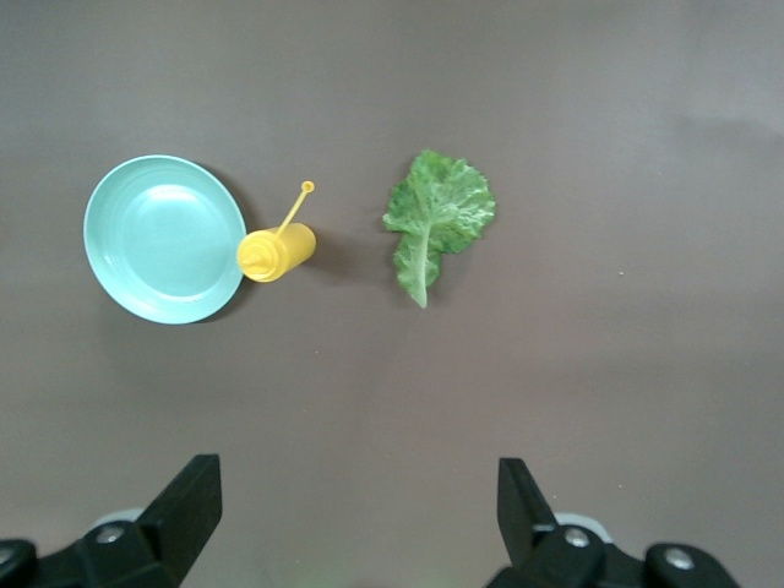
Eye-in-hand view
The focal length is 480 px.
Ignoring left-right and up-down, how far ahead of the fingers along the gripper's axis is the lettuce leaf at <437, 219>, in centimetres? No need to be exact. About 39 cm
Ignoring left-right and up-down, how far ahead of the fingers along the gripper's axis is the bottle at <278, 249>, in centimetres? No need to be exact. About 28 cm
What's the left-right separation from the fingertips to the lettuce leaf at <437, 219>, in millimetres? 63 mm to the right
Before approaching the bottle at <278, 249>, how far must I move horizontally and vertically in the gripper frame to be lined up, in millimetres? 92 mm to the left, then 71 mm up
